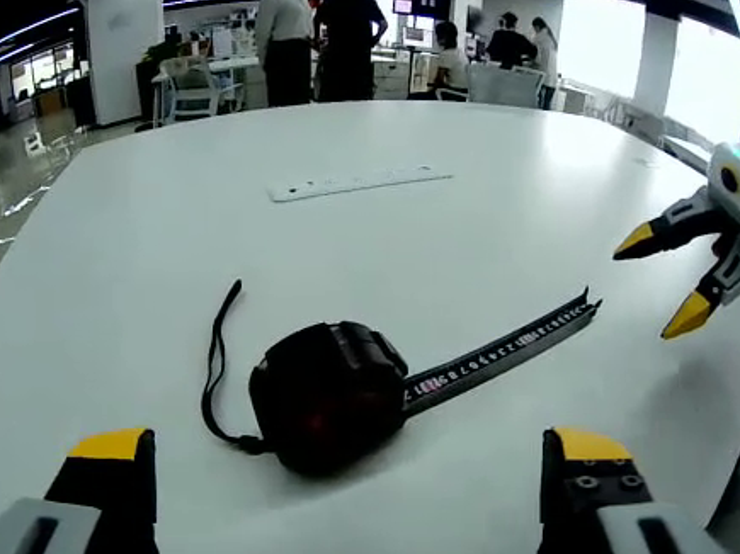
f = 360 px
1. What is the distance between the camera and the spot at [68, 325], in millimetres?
253
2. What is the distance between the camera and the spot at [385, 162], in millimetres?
587
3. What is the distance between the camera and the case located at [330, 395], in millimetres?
155
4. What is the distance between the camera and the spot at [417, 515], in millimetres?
173
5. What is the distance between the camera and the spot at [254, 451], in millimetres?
198
